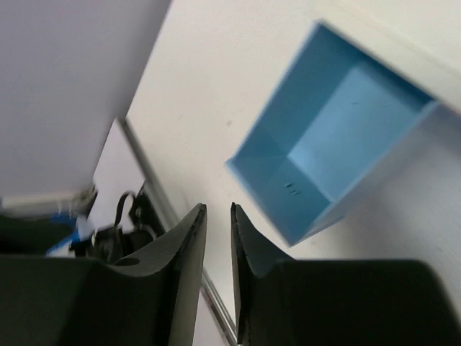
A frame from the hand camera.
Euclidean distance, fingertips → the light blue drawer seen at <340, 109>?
12.5cm
